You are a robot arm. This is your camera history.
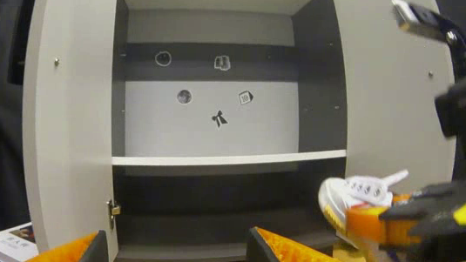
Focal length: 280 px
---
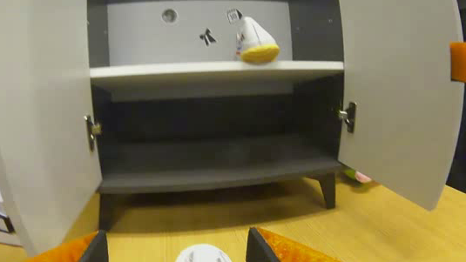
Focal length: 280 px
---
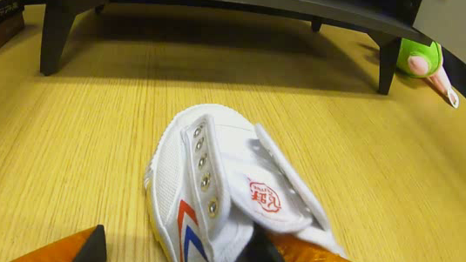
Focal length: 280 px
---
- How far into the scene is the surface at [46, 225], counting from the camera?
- approximately 0.14 m
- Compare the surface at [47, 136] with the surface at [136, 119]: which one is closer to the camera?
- the surface at [47, 136]
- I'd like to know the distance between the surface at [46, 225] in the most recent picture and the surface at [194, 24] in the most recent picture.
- approximately 0.42 m
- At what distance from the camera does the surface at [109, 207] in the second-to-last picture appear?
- approximately 0.46 m
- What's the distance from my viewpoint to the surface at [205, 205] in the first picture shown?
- approximately 0.75 m
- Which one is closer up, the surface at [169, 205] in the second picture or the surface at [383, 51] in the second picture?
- the surface at [383, 51] in the second picture
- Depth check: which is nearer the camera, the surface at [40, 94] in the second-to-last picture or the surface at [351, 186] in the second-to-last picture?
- the surface at [40, 94] in the second-to-last picture
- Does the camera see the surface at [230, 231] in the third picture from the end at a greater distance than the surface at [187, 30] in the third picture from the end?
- no
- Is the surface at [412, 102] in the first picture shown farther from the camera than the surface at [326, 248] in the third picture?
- yes
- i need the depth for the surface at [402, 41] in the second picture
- approximately 0.32 m
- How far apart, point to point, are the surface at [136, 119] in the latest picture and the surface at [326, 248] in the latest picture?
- approximately 0.20 m
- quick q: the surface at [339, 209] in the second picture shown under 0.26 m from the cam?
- no
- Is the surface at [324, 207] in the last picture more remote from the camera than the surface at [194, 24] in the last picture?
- no
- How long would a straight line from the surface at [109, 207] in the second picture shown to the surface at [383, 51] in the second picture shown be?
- approximately 0.55 m
